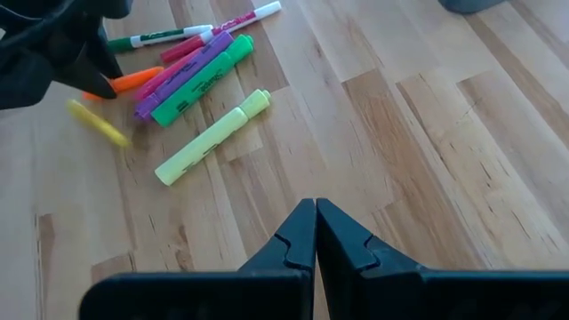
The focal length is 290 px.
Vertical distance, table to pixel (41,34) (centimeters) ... 9.5
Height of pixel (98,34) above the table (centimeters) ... 4.9
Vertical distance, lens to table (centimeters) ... 23.7
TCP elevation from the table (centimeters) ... 12.7
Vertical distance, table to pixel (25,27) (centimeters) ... 9.9
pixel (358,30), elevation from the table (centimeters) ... 0.0
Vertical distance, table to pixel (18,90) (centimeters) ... 10.3
